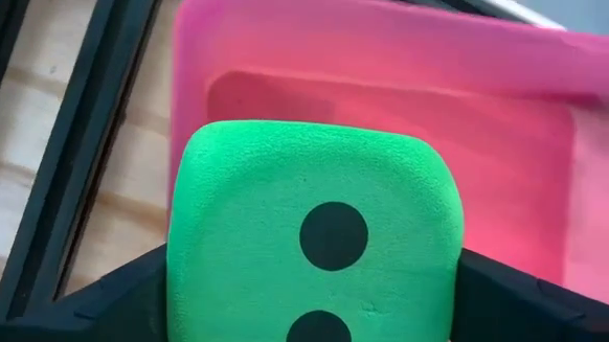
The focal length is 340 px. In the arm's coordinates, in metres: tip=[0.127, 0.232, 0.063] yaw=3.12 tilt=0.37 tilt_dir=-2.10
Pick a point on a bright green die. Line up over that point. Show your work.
Bright green die: at (316, 249)
Where the gripper would land: (308, 249)
Error right in the picture ≈ -0.006 m, ignoring height (the point only appears right of the landing spot because of the viewpoint)
Error up in the picture ≈ 0.005 m
Picture right, in the arm's axes = (cos(yaw), sin(yaw)) = (cos(3.12), sin(3.12)) = (-1.000, 0.022)
Picture up, in the arm's axes = (-sin(yaw), cos(yaw)) = (-0.022, -1.000)
Move = error right × picture right + error up × picture up = -0.006 × (-1.000, 0.022) + 0.005 × (-0.022, -1.000) = (0.006, -0.005) m
Goal = tip + move = (0.127, 0.232) + (0.006, -0.005) = (0.133, 0.227) m
Length of the move = √(0.006² + (-0.005)²) = 0.008 m
Lined up to begin with (within 0.02 m)? 0.008 < 0.02, so yes
